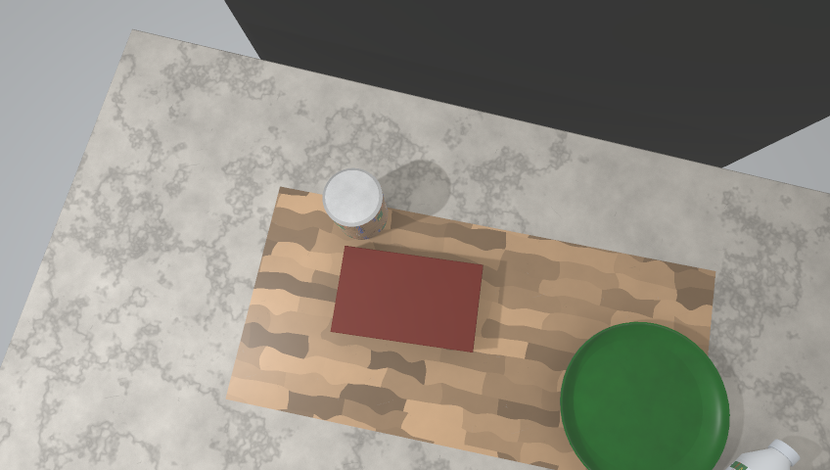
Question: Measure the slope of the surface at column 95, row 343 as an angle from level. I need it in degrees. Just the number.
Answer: 0

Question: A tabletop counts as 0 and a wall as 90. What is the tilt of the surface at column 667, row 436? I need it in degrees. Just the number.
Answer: 0

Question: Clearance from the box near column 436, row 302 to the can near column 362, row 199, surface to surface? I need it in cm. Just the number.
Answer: 1.5

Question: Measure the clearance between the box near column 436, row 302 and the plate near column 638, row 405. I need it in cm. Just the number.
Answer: 12.5

